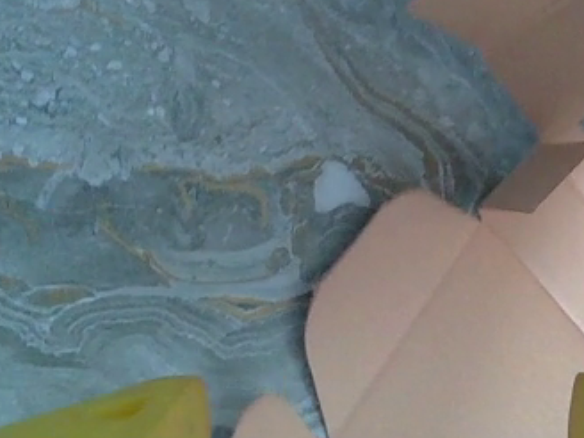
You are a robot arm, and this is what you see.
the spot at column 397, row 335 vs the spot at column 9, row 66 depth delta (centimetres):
4.0
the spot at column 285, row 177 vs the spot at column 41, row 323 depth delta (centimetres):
3.7
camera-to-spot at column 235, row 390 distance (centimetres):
21.7
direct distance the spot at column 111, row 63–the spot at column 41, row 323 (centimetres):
7.7
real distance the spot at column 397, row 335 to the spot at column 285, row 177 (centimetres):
6.7
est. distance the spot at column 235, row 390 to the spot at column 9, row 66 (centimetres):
11.4
